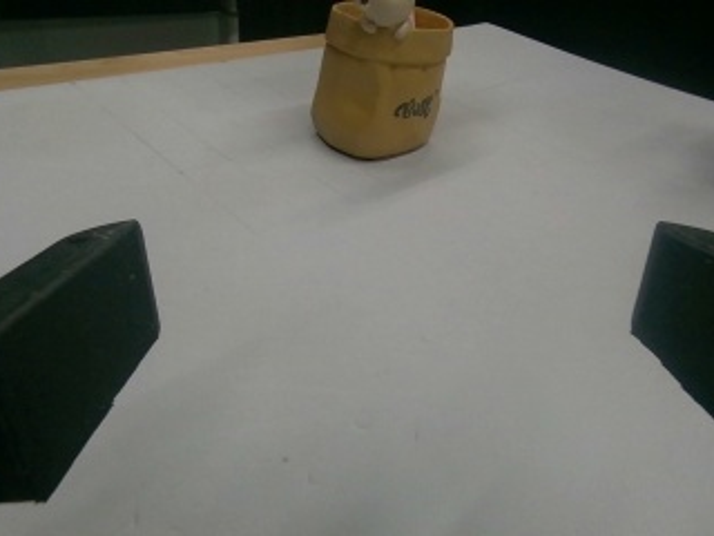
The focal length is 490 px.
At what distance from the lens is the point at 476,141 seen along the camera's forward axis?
35.1cm

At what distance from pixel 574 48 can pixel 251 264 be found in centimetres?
61.5

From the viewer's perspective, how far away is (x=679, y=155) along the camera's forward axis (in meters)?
0.38

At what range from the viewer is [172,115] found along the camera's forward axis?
327 millimetres

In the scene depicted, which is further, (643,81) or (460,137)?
(643,81)

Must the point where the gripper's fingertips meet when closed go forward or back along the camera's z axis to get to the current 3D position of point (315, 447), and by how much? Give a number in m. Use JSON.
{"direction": "forward", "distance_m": 0.046}

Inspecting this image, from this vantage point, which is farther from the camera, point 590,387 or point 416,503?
point 590,387

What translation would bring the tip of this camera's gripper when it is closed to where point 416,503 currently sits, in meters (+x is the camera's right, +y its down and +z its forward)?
(0.010, 0.074, 0.035)

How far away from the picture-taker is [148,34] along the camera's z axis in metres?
1.59

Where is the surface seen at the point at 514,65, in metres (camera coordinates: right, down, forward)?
(0.171, -0.219, 0.520)

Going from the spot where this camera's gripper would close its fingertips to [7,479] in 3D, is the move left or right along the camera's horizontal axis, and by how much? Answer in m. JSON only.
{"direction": "left", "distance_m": 0.049}

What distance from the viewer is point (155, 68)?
0.39 meters

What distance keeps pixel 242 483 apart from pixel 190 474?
15 mm

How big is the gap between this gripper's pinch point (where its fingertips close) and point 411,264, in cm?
12.5

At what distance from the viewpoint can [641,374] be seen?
0.631ft

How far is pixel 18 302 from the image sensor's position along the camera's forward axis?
0.06 metres

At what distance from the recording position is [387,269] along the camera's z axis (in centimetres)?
22.6

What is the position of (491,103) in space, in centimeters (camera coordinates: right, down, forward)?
(11.8, -14.3, 41.9)

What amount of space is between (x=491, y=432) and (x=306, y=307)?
86 mm

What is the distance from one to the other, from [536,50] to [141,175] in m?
0.52

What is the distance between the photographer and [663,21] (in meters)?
0.55

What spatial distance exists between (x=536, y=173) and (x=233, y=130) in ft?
0.67

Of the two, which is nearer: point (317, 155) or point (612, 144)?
point (317, 155)

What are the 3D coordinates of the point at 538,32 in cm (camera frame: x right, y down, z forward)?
(25.7, -33.3, 67.4)

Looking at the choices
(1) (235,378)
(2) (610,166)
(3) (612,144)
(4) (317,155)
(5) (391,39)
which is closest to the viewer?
(1) (235,378)

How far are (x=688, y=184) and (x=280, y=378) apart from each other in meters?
0.33

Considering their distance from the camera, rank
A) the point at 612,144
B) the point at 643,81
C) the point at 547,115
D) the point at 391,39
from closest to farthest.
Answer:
the point at 391,39 < the point at 612,144 < the point at 547,115 < the point at 643,81
